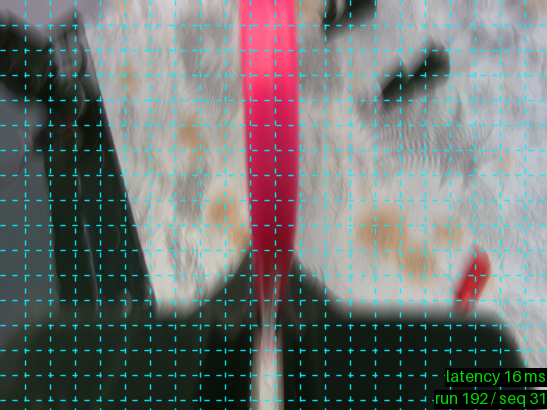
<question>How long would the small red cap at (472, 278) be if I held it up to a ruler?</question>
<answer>Best guess, 1.7 in.</answer>
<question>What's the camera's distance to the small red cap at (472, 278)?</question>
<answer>10.1 in.</answer>
